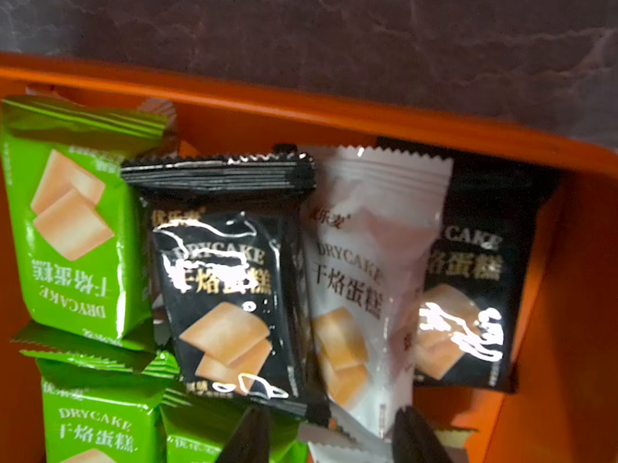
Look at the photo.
Which direction, left or right as seen by the camera, moves the black packet at (x=221, y=205) horizontally farther from the white packet at (x=372, y=212)? left
If a box is put right beside the white packet at (x=372, y=212) on its left-hand side in the picture, is it horizontally closer to the black packet at (x=221, y=205) than the white packet at (x=372, y=212) is? yes
